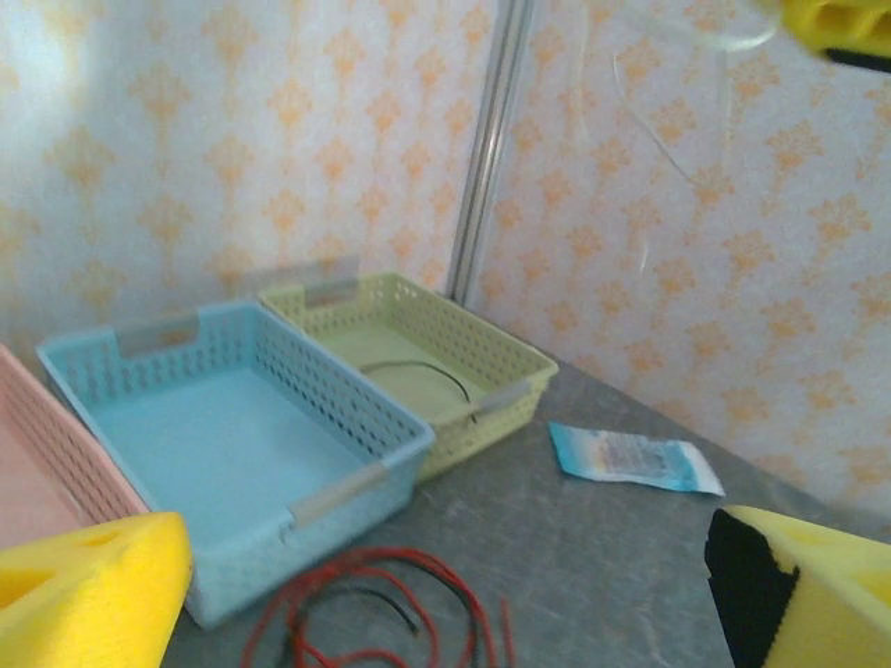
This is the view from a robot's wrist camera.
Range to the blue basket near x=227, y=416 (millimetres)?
547
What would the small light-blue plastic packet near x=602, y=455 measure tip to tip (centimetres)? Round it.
18
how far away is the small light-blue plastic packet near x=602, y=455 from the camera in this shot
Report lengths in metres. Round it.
0.59
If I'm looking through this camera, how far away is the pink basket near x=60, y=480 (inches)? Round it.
17
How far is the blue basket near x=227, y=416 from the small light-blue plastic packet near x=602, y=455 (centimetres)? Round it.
39
